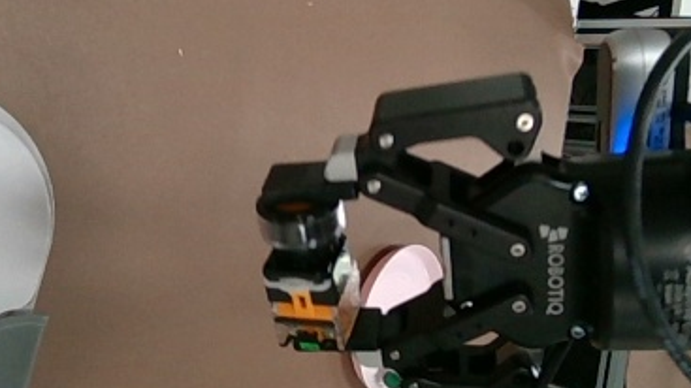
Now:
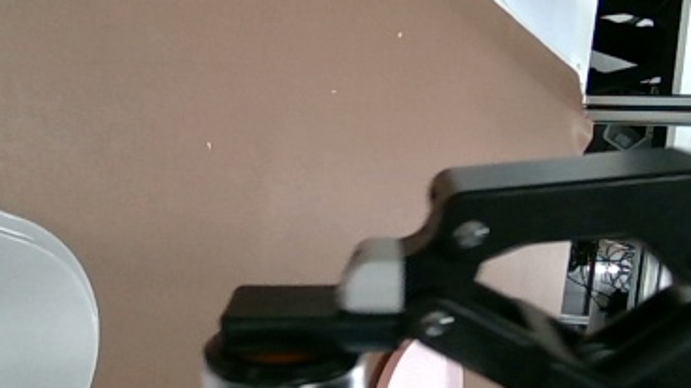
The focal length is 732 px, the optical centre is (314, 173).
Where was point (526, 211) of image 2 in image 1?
moved
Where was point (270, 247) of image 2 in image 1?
[245, 156]
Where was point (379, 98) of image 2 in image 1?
[357, 12]
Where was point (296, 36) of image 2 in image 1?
out of view
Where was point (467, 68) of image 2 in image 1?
out of view
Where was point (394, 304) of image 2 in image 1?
moved
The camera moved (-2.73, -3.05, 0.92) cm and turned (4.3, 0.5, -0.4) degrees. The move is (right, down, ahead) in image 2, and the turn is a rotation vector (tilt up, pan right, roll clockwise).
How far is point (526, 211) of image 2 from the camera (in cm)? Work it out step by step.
Same point in image 1: it moved, so can't triangulate
Depth by eye ≈ 16.3 cm
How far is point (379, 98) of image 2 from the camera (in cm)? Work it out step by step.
Same point in image 1: (357, 12)
Lens distortion: small
Without the rotation = (357, 12) rotated by (-4.3, -0.5, 0.4) degrees = (351, 69)
Parallax in y = 69 - 98 = -29 px
Pixels from centre = 69 - 173 = -104 px
Depth = (focal length * move down - pixels from centre * move ahead) / parallax = (732 * (-3.05) - (-104) * 0.92) / (-29) = (-2232.6 - (-95.68)) / (-29) = -2136.92 / (-29) = 73.7 cm
